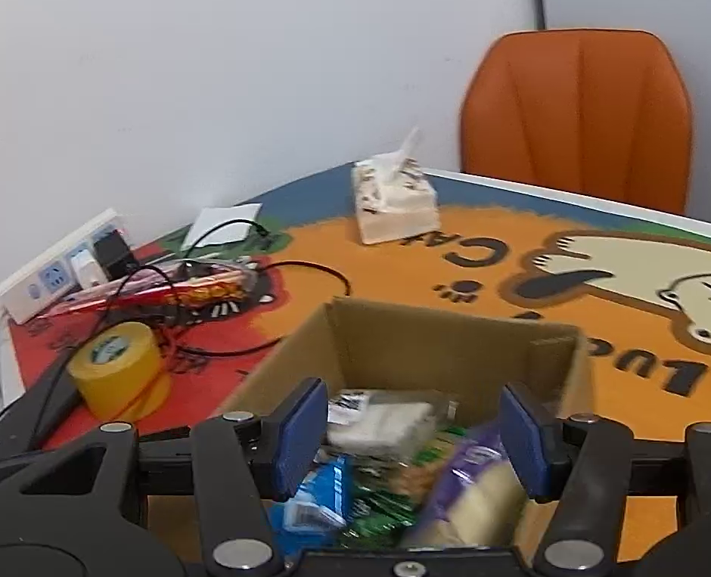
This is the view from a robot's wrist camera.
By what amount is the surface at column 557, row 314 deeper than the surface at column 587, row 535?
39.1 cm.
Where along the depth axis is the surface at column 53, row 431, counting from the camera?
42.3 cm.
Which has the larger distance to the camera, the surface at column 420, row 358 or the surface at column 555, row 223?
The surface at column 555, row 223.
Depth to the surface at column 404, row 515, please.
26.1 cm.
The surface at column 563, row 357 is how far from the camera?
27.2 cm.
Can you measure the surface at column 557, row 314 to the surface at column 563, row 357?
19.0 cm.
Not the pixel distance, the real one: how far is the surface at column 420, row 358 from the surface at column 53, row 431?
32.4 cm.
